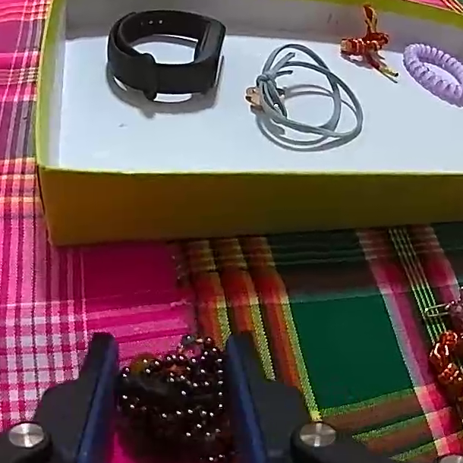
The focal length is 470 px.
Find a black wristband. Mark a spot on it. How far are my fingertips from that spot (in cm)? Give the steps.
Where the fingertips would meet: pixel (168, 347), depth: about 13.1 cm
Black wristband: pixel (136, 67), depth: about 18.9 cm
Ahead = object depth - fingertip depth = 18.9 - 13.1 = 5.8 cm
Right of the fingertips: about -1.3 cm
Down from the fingertips: about -10.1 cm
Total distance = sqrt(ahead^2 + right^2 + down^2) = sqrt(5.8^2 + (-1.3)^2 + (-10.1)^2) = 11.7 cm
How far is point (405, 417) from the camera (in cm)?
12.3
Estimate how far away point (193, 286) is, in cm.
14.6
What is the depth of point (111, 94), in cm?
19.8
